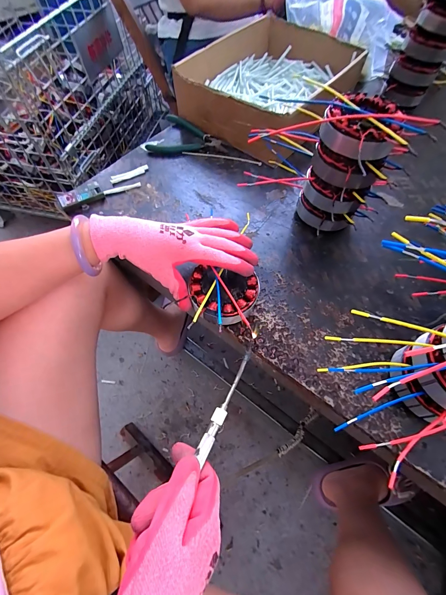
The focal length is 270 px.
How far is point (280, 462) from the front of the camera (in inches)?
29.46

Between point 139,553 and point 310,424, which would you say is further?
point 310,424

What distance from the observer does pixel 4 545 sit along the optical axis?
0.803 feet

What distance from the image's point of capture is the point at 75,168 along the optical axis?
0.89 metres

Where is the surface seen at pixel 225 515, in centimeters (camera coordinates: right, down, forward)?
(0.6, 56.7, 70.1)

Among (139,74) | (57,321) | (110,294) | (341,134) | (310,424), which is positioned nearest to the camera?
(341,134)

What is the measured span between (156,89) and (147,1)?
0.949ft

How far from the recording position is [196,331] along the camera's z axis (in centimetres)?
90.9

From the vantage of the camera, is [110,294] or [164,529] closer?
[164,529]

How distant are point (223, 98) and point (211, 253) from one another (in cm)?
29.8

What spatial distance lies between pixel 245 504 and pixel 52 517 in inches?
23.54

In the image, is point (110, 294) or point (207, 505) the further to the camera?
point (110, 294)

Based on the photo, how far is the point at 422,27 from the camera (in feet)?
1.61

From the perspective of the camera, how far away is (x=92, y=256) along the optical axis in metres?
0.30

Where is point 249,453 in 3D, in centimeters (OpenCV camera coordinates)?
(7.5, 43.5, 75.2)

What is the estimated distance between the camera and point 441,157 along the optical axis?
502 mm

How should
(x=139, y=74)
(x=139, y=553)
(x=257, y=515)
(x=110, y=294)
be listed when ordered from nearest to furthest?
(x=139, y=553), (x=110, y=294), (x=257, y=515), (x=139, y=74)

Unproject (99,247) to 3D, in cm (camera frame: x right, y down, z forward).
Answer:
(-13.2, -5.3, 29.0)

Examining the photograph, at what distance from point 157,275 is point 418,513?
28.70 inches

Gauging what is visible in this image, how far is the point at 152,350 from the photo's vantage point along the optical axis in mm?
899

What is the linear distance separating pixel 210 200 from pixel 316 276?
211 millimetres

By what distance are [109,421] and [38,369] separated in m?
0.56

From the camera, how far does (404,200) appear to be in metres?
0.45
